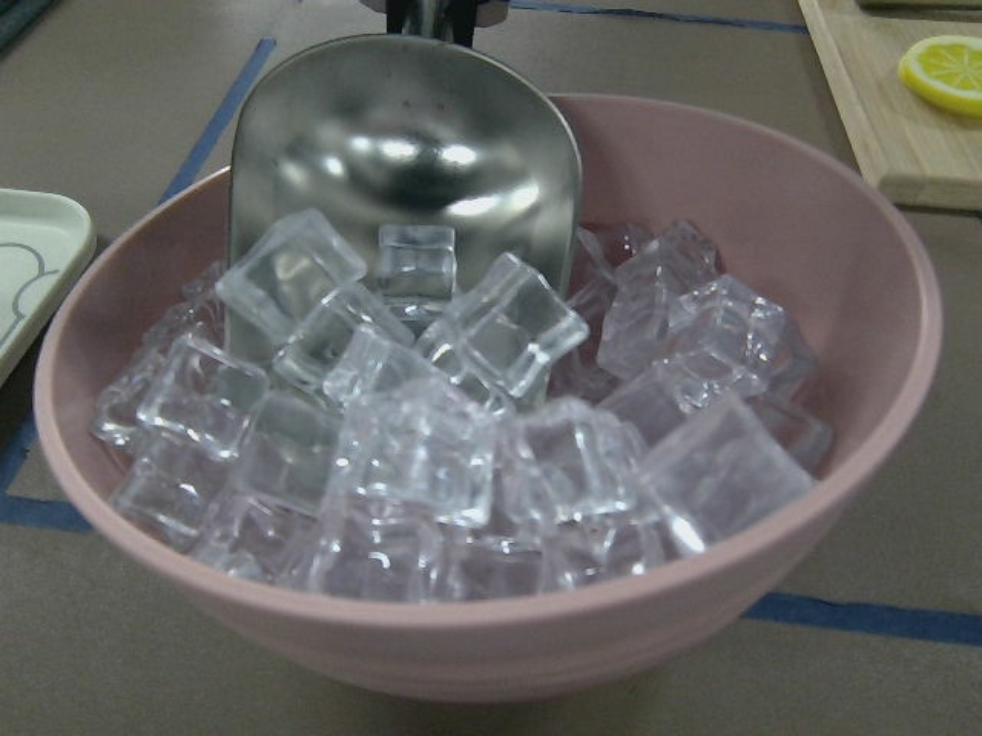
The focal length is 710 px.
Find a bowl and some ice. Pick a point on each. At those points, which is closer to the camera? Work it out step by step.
Bowl: at (795, 223), depth ≈ 20.7 cm
Ice: at (301, 259), depth ≈ 18.3 cm
Comparison: 18.3 < 20.7
Answer: ice
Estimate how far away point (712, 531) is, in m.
0.14
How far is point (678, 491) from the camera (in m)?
0.15
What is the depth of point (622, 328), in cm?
20.1
